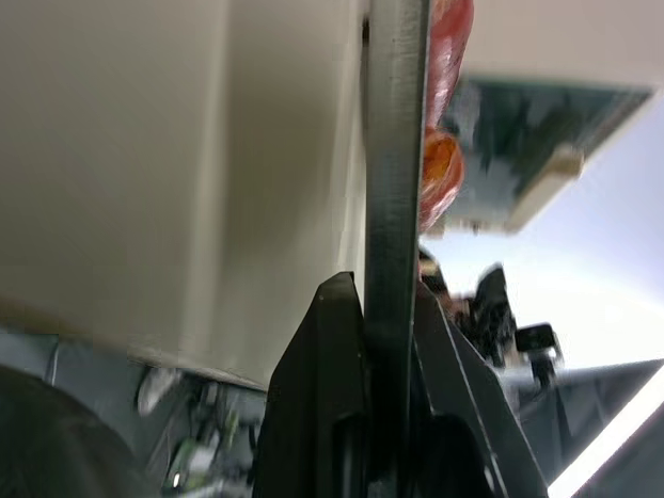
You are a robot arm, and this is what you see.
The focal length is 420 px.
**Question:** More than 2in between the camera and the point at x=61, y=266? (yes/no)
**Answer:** yes

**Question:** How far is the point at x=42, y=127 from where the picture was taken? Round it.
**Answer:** From the lens, the point at x=42, y=127 is about 3in away.

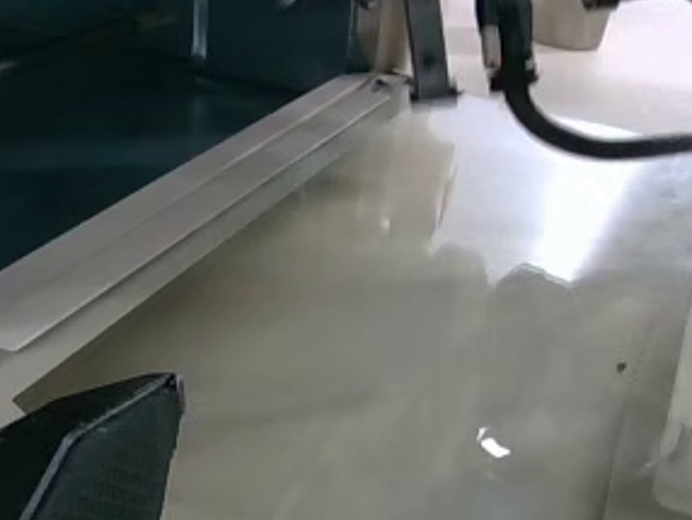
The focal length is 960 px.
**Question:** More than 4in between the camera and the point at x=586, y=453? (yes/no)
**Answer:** yes

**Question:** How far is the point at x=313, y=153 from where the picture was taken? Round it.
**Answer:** From the lens, the point at x=313, y=153 is about 10in away.

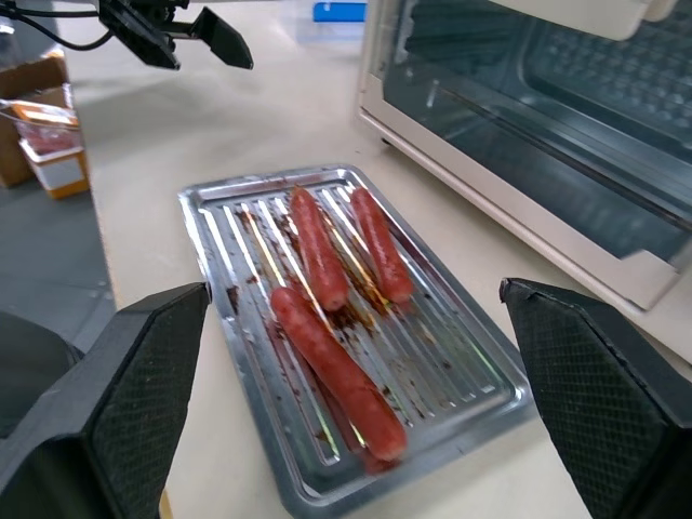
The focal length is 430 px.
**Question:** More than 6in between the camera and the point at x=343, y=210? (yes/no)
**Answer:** yes

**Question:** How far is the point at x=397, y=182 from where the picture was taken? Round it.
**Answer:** From the lens, the point at x=397, y=182 is about 14in away.

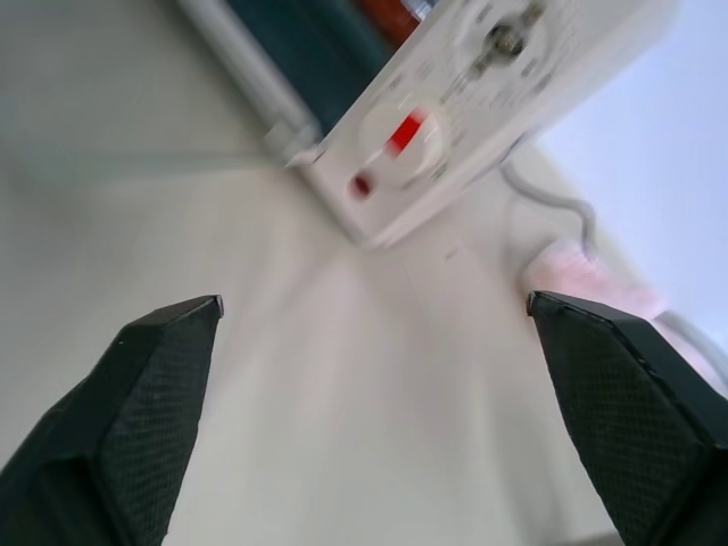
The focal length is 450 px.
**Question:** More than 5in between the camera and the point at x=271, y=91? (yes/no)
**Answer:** yes

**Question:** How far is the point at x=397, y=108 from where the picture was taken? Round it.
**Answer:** From the lens, the point at x=397, y=108 is about 8in away.

